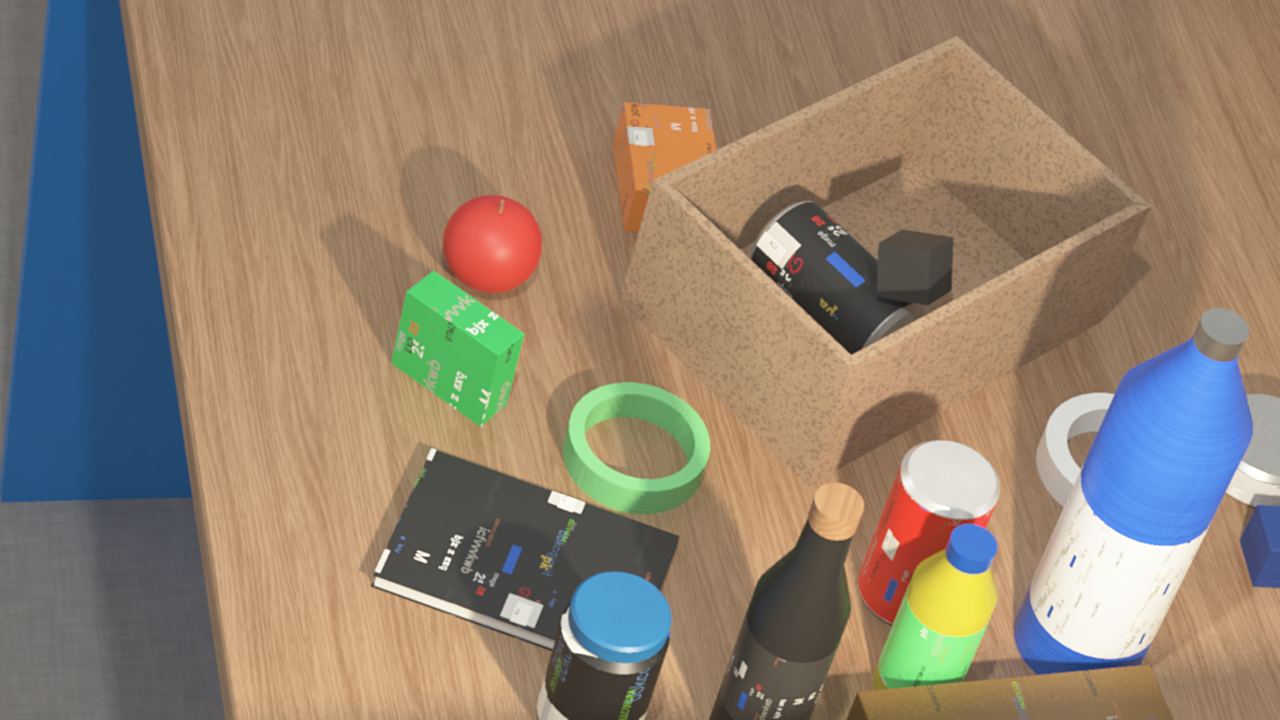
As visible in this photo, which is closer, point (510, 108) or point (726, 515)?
point (726, 515)

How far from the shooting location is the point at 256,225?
241.6cm

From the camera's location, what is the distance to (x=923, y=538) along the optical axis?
221.6 cm

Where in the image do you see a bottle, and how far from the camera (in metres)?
(942, 614), 2.159 metres

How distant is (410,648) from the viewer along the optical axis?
2.19 m

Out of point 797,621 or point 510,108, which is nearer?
point 797,621

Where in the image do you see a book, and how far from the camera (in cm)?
(508,549), 224.6 cm

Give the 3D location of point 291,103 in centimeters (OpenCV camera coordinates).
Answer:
(-25.3, -18.6, 250.7)

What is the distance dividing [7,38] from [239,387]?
5.381 ft

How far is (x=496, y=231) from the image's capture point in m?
2.37

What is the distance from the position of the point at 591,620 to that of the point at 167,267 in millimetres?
465

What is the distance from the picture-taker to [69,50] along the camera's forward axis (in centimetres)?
297.4

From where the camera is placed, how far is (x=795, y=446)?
92.37 inches

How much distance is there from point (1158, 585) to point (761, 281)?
0.33 m

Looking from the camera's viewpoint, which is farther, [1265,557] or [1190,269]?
[1190,269]

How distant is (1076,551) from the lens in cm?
220.0

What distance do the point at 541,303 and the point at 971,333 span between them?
301mm

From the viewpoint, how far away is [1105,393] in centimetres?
243.6

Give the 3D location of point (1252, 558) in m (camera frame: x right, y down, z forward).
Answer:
(0.420, 0.136, 2.372)
